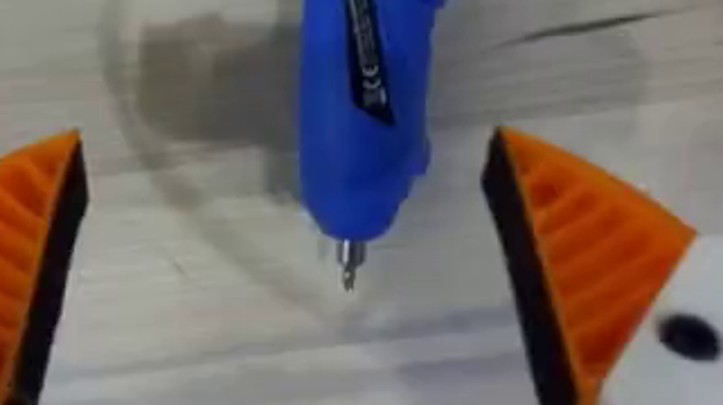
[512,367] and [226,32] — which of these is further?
[512,367]

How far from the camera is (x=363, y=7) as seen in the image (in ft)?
0.890

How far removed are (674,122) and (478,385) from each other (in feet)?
0.449

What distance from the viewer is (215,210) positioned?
0.335 m

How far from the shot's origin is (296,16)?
1.024ft

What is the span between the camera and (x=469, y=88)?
1.075 ft

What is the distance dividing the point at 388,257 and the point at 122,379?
12.7 centimetres

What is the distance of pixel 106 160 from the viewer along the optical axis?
32.4 centimetres

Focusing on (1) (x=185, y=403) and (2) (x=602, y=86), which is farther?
(1) (x=185, y=403)

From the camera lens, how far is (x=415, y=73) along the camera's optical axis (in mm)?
286

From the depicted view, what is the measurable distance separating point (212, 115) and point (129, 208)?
5.2cm

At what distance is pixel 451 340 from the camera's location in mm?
363

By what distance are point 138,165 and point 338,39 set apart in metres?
0.105

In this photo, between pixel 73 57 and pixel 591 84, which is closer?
pixel 73 57

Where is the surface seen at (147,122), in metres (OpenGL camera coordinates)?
(-0.086, 0.032, -0.321)

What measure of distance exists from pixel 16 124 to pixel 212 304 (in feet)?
0.361

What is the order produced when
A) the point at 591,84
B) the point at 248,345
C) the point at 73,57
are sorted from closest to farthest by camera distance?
the point at 73,57 → the point at 591,84 → the point at 248,345

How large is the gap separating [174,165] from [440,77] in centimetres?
11.2

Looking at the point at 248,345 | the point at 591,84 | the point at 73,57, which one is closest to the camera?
the point at 73,57

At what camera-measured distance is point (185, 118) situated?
322mm

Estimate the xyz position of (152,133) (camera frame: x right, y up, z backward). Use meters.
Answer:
(-0.084, 0.027, -0.322)

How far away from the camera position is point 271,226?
340 mm

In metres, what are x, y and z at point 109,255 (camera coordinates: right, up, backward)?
(-0.105, -0.022, -0.338)
